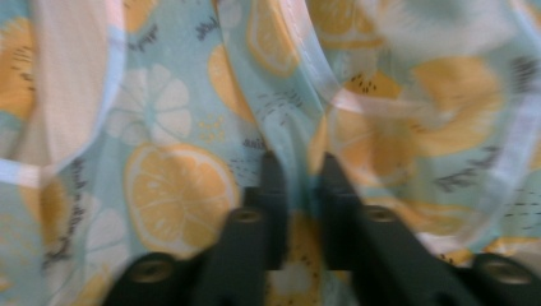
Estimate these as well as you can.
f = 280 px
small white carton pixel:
not found
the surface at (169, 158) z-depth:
3.9 inches
